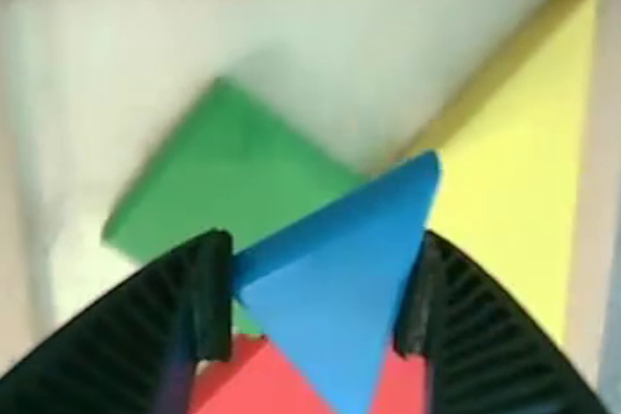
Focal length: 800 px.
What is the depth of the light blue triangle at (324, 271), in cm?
11.4
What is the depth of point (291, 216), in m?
0.14
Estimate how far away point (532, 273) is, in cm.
15.7
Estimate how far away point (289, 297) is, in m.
0.11
